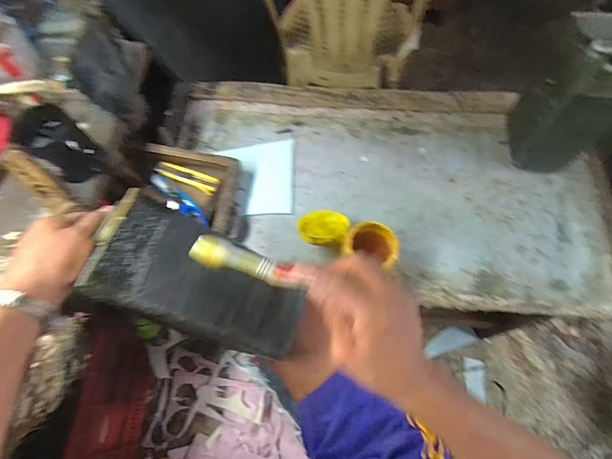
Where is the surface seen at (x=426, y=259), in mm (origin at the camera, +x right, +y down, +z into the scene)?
(236, 60, 662)

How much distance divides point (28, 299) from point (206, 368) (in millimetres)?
813

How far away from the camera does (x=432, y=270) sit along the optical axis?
2.152 feet

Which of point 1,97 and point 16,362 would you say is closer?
point 16,362

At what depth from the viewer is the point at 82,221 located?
36.2 cm

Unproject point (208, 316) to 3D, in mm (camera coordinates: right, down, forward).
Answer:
(-103, 92, 365)

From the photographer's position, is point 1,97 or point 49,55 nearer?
point 1,97

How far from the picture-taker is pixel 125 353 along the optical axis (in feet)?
2.871

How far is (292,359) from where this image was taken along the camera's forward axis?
0.455 meters

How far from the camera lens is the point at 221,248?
328mm

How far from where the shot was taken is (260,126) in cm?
81.5

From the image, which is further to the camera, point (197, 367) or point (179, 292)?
point (197, 367)

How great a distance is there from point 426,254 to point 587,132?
37.2cm

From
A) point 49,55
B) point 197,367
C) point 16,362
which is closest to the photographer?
point 16,362

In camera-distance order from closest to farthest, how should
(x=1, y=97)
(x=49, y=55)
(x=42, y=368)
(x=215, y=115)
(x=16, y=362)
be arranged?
(x=16, y=362)
(x=42, y=368)
(x=1, y=97)
(x=49, y=55)
(x=215, y=115)

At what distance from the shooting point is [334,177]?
74.4 centimetres

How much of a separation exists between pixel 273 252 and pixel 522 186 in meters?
0.535

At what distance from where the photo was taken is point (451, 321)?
3.336 feet

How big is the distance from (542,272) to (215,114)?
2.546 feet

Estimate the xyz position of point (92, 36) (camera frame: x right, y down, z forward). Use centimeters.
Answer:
(-36.7, -33.0, 62.3)

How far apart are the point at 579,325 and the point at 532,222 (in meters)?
0.606

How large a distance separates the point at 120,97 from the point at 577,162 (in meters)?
0.892

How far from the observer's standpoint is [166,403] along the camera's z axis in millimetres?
994
